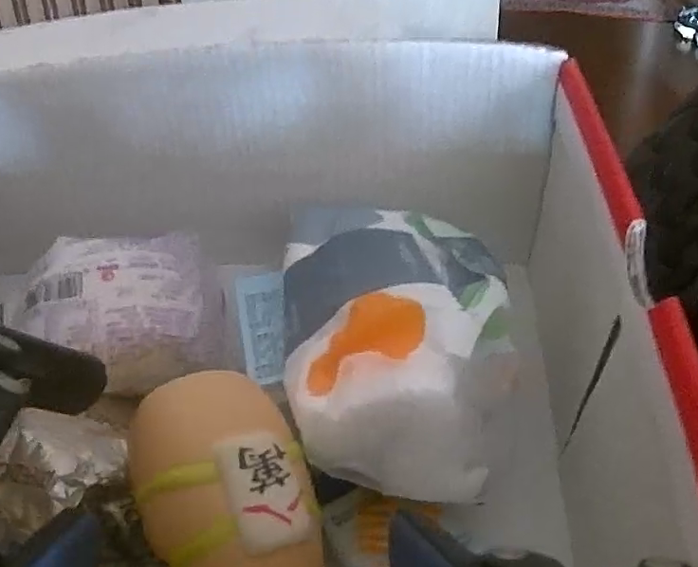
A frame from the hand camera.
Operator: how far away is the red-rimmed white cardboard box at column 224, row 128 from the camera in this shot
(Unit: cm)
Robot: Roughly 27.0 cm from the viewpoint.
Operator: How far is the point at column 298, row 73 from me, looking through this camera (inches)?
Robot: Looks like 10.0 in.
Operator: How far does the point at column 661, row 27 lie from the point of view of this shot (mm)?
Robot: Close to 2263 mm.
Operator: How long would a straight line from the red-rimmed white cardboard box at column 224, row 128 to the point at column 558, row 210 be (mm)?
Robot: About 132 mm, straight-line.
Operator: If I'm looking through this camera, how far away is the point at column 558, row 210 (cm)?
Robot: Roughly 26.2 cm.
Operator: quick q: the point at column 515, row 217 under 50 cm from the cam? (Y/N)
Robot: Y
